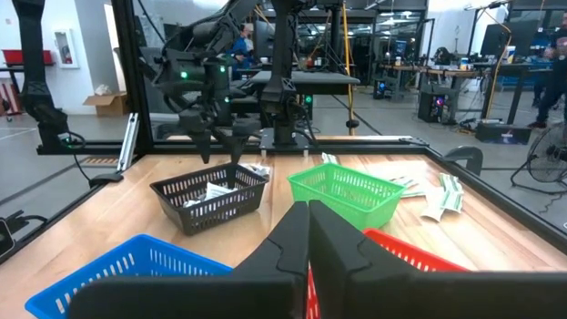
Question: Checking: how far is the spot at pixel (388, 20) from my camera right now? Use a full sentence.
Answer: Seen from the camera, the spot at pixel (388, 20) lies at a depth of 397 centimeters.

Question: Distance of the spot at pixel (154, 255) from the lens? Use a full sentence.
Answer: Looking through the camera, the spot at pixel (154, 255) is about 32 centimeters away.

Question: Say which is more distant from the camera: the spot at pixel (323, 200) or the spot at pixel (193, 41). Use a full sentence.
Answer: In terms of distance to the camera, between the spot at pixel (323, 200) and the spot at pixel (193, 41) the larger belongs to the spot at pixel (193, 41).

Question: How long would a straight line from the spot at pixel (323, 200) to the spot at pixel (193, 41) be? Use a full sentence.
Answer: The spot at pixel (323, 200) and the spot at pixel (193, 41) are 38 centimeters apart.

